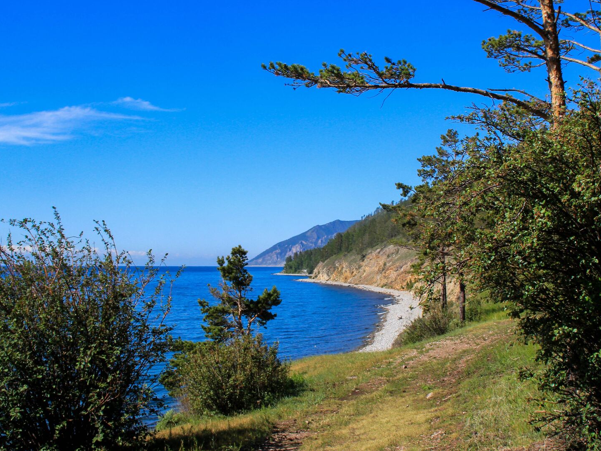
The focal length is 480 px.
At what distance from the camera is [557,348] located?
5443 millimetres

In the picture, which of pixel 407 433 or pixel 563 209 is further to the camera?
pixel 407 433

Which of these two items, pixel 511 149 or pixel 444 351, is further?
pixel 444 351

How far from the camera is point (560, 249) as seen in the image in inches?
187

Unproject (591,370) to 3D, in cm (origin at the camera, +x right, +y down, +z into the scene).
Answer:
(315, 158, 493)

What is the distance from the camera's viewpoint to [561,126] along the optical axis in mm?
4994

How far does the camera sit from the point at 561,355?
18.4ft

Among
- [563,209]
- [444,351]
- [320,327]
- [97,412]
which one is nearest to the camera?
[563,209]

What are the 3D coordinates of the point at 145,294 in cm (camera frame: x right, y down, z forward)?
(-287, 129, 915)

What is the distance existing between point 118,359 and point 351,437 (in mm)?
4557

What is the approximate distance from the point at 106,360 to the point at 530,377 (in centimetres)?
624

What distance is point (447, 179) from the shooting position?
20.6 feet

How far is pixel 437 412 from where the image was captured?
31.9 ft

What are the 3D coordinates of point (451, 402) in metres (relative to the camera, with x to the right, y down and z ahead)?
(3.32, 3.90, 10.25)

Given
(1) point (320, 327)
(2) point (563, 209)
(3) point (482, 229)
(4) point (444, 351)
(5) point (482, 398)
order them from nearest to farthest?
(2) point (563, 209)
(3) point (482, 229)
(5) point (482, 398)
(4) point (444, 351)
(1) point (320, 327)

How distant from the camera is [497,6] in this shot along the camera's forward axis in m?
7.61

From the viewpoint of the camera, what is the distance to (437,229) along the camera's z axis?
228 inches

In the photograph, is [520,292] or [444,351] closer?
[520,292]

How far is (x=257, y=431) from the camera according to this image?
10.3 m

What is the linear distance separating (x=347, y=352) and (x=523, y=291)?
27272 millimetres

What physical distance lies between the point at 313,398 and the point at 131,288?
7.39 m

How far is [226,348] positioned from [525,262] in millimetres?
11355

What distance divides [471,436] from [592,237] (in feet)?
13.6
